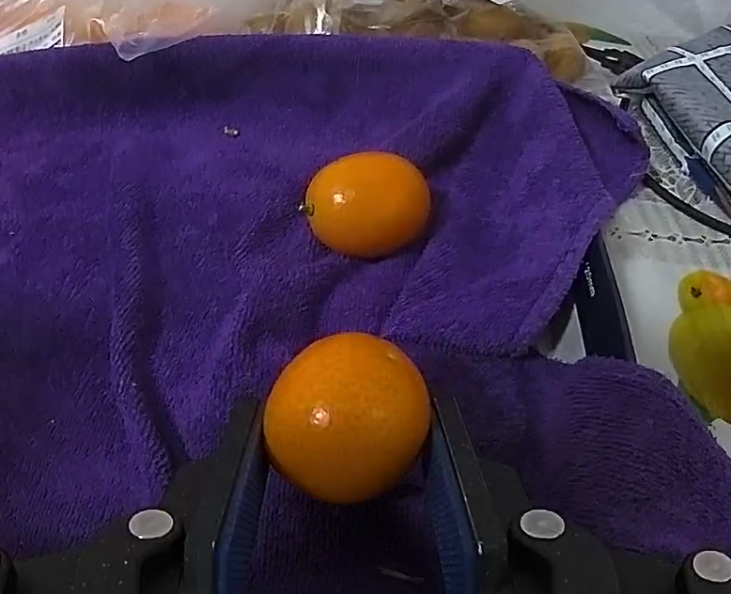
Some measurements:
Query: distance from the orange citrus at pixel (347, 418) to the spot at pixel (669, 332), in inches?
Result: 4.6 inches
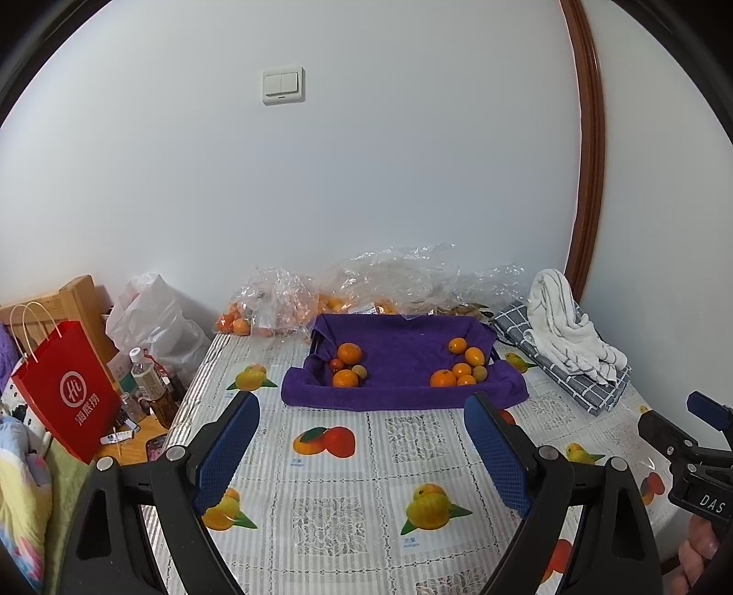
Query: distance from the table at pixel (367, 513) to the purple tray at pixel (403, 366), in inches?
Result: 10.4 inches
